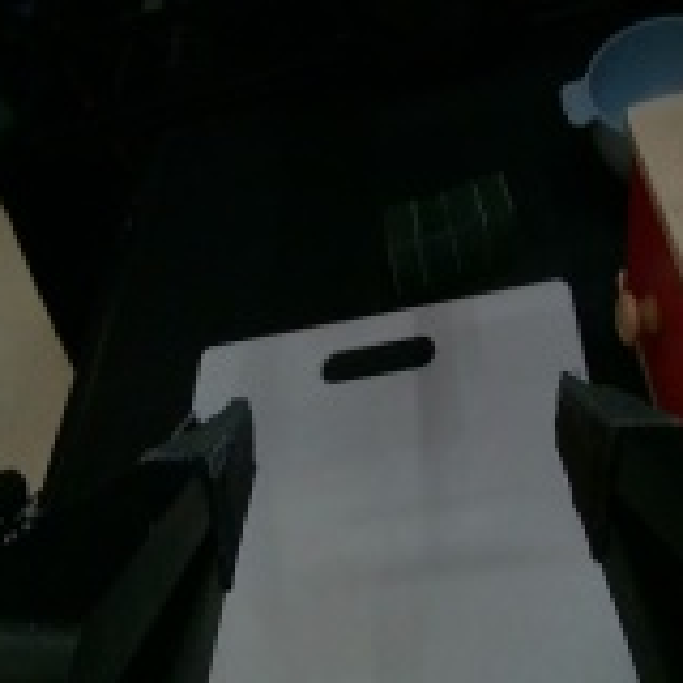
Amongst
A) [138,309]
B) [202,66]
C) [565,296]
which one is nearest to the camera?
[565,296]

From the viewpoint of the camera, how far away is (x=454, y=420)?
0.40m

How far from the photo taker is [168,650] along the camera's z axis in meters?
0.11

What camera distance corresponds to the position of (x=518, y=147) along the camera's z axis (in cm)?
53.3

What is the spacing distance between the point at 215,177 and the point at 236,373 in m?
0.21

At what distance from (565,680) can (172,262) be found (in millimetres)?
397

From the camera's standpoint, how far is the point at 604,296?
421 mm

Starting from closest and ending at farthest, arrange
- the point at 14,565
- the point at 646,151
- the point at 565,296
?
the point at 14,565 < the point at 646,151 < the point at 565,296

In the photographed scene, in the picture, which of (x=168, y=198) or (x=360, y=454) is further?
(x=168, y=198)

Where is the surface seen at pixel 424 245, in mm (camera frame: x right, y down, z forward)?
(56, -48, 450)

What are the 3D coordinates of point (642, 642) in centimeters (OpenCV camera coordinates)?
(5.1, 3.8, 11.1)

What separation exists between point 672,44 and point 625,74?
3.5 centimetres

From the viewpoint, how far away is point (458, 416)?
399mm

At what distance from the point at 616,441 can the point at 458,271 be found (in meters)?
0.34

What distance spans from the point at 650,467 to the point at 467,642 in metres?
0.24

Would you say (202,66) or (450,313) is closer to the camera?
(450,313)

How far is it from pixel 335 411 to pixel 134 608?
1.119 feet

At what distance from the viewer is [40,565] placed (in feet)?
0.28

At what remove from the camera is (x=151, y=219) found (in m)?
0.62

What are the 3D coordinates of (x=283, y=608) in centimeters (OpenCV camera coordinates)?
(-3.1, 10.7, 35.9)

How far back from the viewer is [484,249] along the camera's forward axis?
0.45 m

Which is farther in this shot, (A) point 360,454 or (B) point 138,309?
(B) point 138,309

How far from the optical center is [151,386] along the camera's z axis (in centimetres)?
48.8
